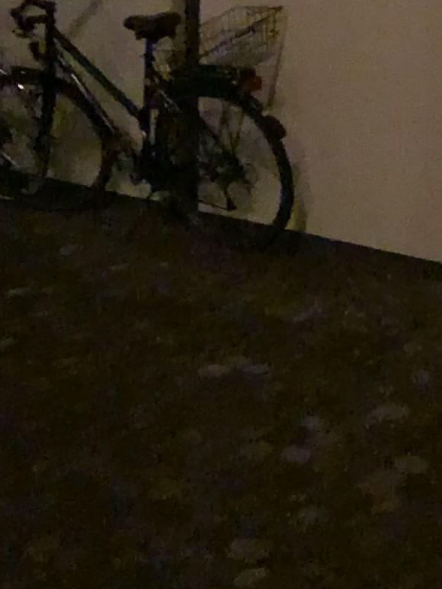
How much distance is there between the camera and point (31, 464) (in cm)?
306

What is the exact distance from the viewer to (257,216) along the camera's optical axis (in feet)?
15.2

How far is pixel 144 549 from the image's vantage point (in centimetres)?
265

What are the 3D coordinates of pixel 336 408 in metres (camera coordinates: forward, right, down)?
(3.33, 0.32, 0.32)

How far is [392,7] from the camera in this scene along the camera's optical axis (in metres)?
4.15

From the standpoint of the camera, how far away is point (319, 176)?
181 inches

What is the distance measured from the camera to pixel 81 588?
2.51 m

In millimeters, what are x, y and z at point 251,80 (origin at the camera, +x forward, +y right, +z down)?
(4676, 120, -837)

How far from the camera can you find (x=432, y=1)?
4.03 metres

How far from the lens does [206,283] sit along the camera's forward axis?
441 cm

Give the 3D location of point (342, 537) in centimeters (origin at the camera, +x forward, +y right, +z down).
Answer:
(267, 27, 55)

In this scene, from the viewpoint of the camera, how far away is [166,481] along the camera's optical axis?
2.96m

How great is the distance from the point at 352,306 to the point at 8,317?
1183 millimetres
